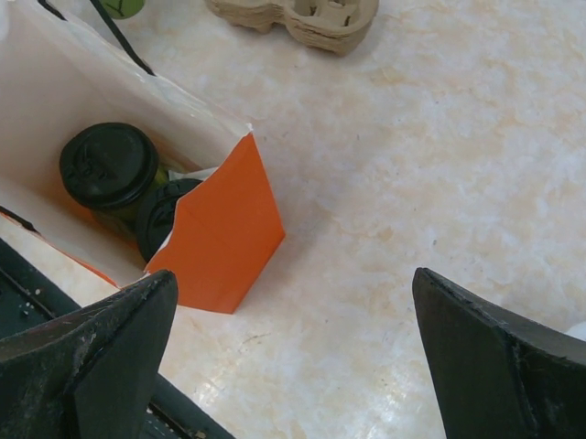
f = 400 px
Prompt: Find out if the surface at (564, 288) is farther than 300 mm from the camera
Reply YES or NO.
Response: YES

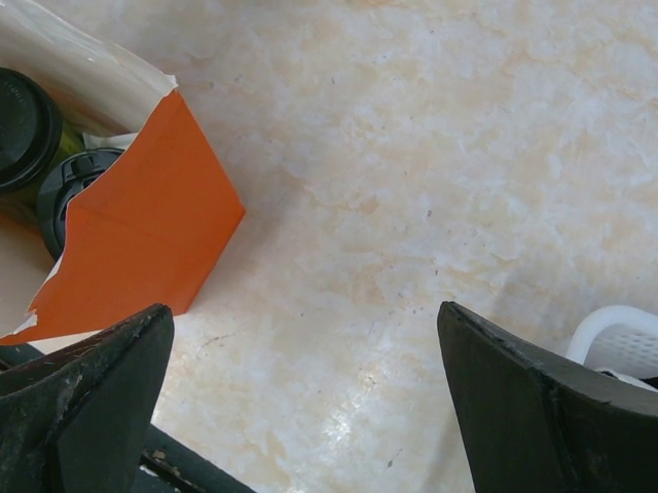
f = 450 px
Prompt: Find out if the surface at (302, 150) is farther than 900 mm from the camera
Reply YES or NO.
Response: NO

